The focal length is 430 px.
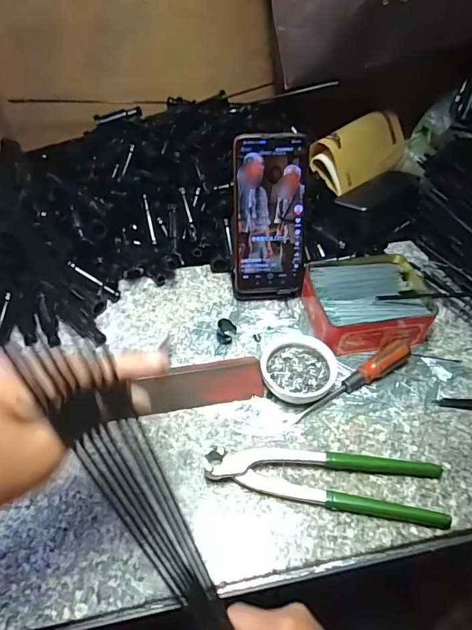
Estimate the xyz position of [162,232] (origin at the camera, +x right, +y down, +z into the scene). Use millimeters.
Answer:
(-94, -105, 546)

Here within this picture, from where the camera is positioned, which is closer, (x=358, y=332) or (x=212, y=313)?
(x=358, y=332)

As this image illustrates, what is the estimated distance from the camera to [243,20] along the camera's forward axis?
1.922 ft

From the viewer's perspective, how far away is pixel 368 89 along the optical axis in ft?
2.477

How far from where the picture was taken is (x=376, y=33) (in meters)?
0.526

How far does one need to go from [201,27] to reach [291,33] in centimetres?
13.6

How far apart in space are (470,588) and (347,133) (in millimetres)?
773

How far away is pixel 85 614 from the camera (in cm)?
30.3

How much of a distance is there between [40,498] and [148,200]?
0.354m

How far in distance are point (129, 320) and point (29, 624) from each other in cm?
28.7

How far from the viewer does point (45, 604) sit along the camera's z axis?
12.10 inches

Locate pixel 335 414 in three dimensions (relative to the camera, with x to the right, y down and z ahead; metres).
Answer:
(0.096, 0.096, 0.412)

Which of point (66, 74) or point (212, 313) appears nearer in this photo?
point (212, 313)

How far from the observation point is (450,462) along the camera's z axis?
1.256 feet

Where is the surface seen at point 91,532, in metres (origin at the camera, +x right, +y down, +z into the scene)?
(-0.114, 0.171, 0.338)

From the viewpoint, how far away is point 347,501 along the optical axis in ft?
1.147

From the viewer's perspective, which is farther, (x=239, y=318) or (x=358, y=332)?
(x=239, y=318)

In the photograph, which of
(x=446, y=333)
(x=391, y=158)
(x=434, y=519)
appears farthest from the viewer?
(x=391, y=158)

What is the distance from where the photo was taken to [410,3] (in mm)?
516

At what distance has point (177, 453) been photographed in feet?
1.259

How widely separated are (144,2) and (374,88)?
419 millimetres

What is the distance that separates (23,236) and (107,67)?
0.891ft

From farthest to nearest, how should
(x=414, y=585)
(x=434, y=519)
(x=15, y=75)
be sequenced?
1. (x=414, y=585)
2. (x=15, y=75)
3. (x=434, y=519)
